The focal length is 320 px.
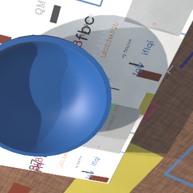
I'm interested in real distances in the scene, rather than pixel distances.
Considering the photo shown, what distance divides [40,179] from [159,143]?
123 mm

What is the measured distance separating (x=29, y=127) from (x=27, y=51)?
0.184 feet

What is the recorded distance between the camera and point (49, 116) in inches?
8.75

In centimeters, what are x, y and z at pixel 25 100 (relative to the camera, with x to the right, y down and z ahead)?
(-4.8, 0.3, 21.4)

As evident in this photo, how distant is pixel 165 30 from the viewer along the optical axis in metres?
0.20

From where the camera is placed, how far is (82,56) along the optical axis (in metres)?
0.19

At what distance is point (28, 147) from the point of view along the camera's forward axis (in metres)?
0.21

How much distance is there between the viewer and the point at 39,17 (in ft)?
0.62

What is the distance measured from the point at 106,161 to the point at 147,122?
0.06 m

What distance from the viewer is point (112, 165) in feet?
0.86

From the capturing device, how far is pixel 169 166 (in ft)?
1.08

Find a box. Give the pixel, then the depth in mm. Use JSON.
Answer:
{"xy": [83, 18], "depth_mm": 193}

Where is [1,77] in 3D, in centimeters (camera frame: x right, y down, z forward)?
(-6.1, -1.2, 20.1)

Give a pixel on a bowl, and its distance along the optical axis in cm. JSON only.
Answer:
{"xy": [39, 95], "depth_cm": 21.4}

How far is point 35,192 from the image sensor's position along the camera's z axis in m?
0.33
